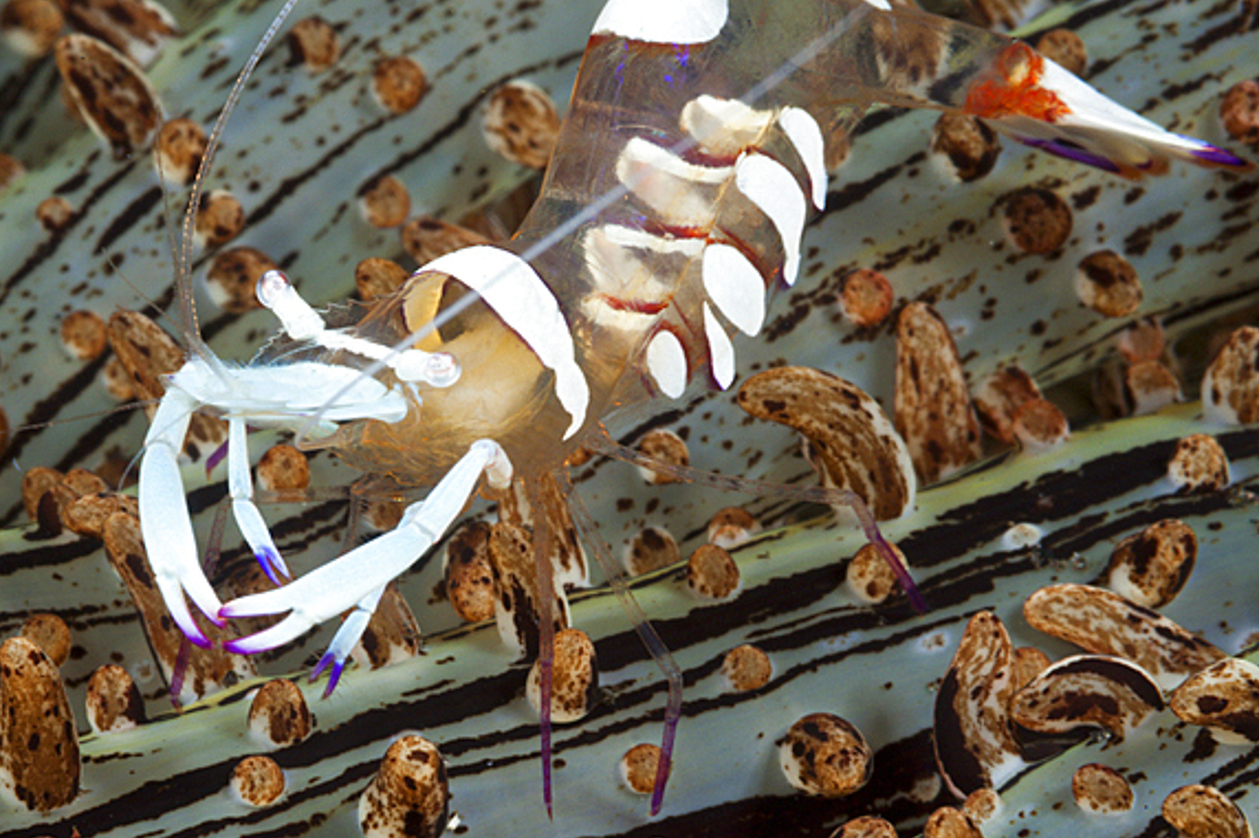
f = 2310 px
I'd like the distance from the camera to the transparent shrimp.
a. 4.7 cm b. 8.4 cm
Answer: a. 4.7 cm
